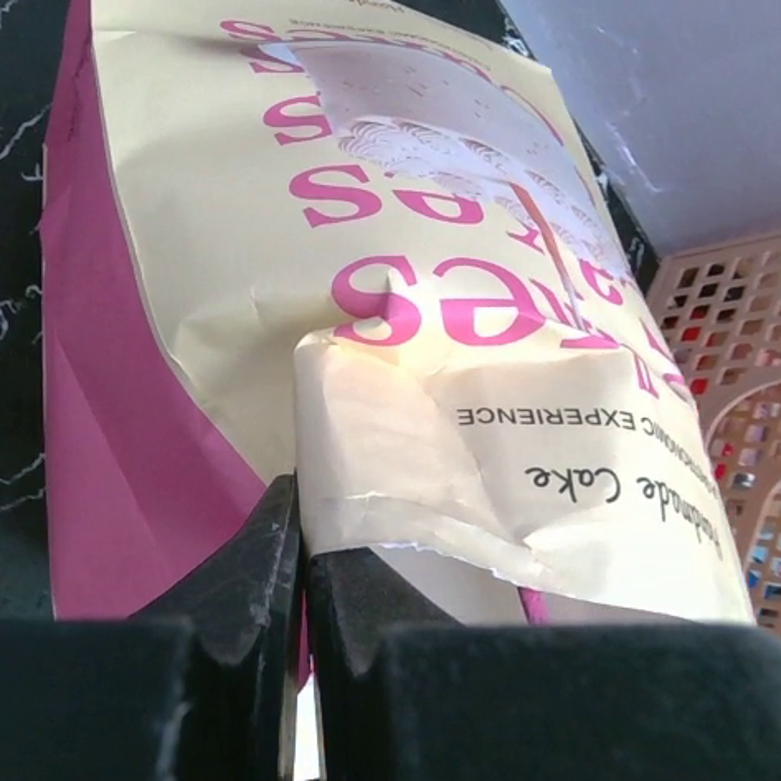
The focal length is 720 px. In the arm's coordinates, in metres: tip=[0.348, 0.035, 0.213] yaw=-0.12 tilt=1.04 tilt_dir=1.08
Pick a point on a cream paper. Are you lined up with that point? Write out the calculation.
Cream paper: at (377, 256)
Going straight down, the gripper lands at: (304, 492)
Gap right in the picture: about 0.013 m
Gap up in the picture: about 0.050 m
Picture right, in the arm's axes = (cos(yaw), sin(yaw)) = (cos(-0.12), sin(-0.12)) = (0.993, -0.120)
Picture up, in the arm's axes = (-sin(yaw), cos(yaw)) = (0.120, 0.993)
Move = gap right * picture right + gap up * picture up = 0.013 * (0.993, -0.120) + 0.050 * (0.120, 0.993) = (0.019, 0.048) m
Target = tip + move = (0.348, 0.035) + (0.019, 0.048) = (0.367, 0.083) m
Distance to move = sqrt(0.019^2 + 0.048^2) = 0.052 m
Lined up (within 0.02 m)? 0.052 >= 0.02, so no
